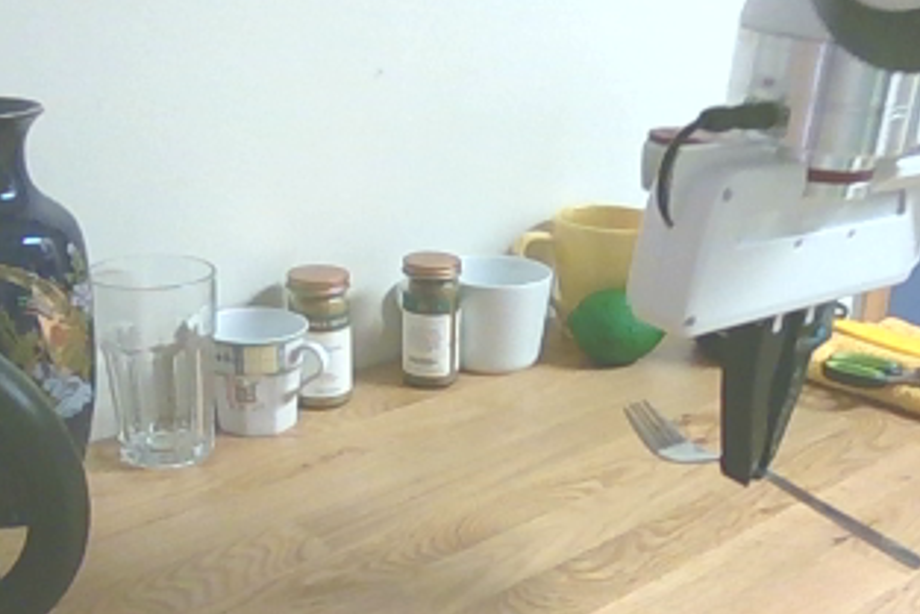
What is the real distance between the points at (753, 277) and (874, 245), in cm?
9.8
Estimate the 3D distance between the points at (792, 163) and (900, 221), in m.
0.111
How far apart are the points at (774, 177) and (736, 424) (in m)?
0.143
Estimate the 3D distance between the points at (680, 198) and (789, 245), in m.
0.073
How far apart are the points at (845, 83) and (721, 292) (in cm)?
10.2
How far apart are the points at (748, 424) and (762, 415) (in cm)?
1.0
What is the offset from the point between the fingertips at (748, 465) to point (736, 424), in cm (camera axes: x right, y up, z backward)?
-1.0, 2.2, 1.7
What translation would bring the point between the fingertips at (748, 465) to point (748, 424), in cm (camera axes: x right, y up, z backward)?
-0.5, 2.2, 2.4
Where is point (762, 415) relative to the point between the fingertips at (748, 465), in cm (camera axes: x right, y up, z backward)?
0.1, 2.6, 2.9
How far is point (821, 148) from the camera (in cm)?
50.8
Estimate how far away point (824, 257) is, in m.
0.560
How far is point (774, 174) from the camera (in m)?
0.509
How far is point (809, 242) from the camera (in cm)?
54.8
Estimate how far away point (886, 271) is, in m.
0.604
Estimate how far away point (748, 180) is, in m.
0.498
